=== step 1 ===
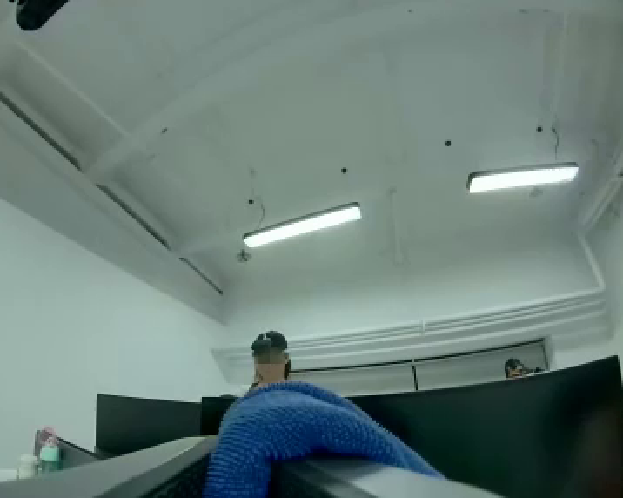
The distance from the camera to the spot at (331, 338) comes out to 3.0 metres.
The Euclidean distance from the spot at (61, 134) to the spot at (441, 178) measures 3.9 metres.
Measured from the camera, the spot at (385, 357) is 3.2 metres away.
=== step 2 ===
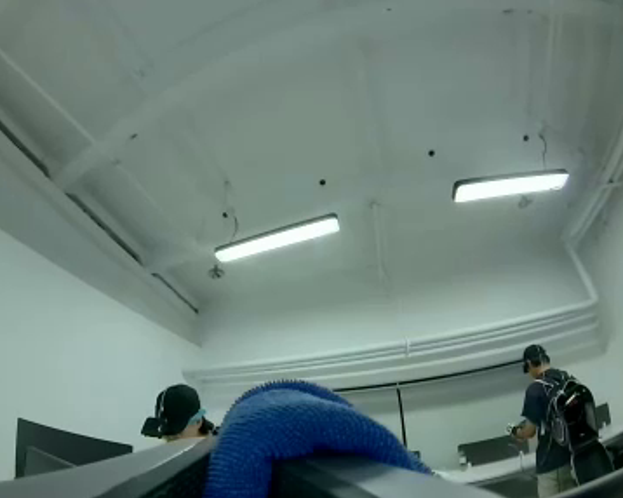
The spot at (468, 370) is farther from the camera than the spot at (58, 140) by 1.0 metres.
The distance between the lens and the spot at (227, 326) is 3.5 metres.
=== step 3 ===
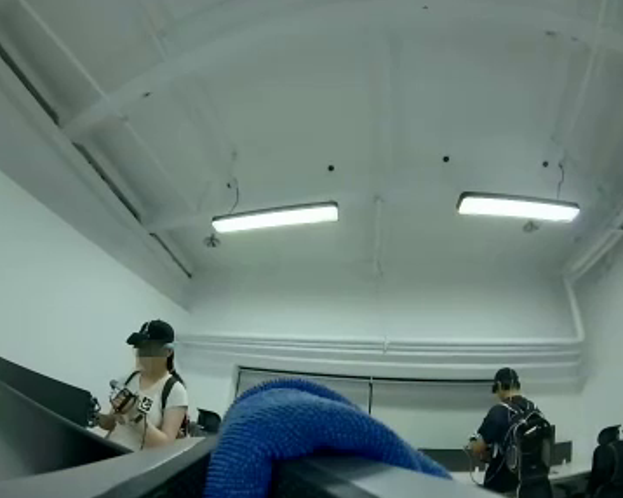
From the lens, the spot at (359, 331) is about 3.0 metres away.
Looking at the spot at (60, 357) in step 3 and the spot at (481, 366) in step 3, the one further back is the spot at (481, 366) in step 3.
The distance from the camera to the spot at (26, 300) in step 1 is 1.2 metres.
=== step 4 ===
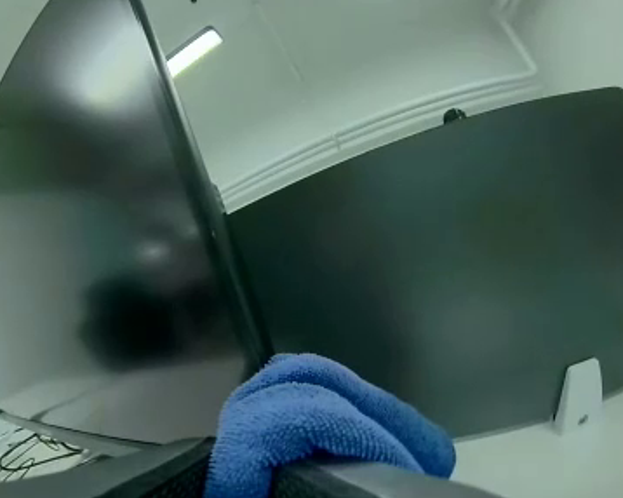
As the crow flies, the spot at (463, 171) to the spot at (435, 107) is 3.0 metres.
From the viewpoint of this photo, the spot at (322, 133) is 3.0 metres away.
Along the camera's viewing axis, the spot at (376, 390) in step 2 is 2.9 metres out.
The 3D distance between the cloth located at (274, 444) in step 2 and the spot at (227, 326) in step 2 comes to 3.7 metres.
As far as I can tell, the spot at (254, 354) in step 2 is 3.1 metres from the camera.
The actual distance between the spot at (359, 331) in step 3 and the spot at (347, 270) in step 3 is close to 0.8 metres.
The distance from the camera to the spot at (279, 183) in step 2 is 2.6 metres.
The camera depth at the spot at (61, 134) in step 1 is 1.9 metres.
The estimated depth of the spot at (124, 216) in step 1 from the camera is 2.5 metres.
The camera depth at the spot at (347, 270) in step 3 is 3.5 metres.
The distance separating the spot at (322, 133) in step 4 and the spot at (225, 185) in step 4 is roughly 1.2 metres.
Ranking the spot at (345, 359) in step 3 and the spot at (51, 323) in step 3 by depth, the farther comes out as the spot at (345, 359) in step 3.
